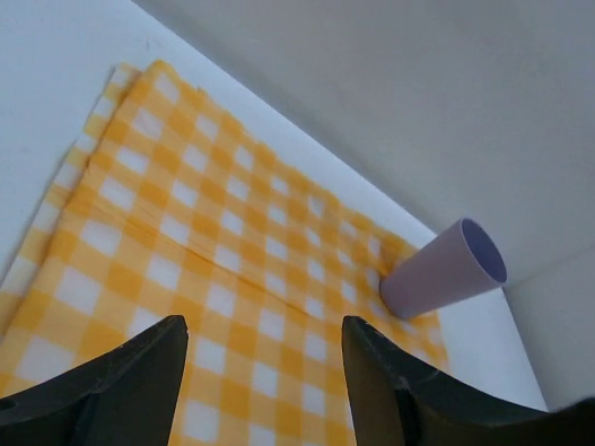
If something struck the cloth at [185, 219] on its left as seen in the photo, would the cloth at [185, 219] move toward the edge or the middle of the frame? the middle
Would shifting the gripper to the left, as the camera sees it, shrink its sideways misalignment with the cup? no
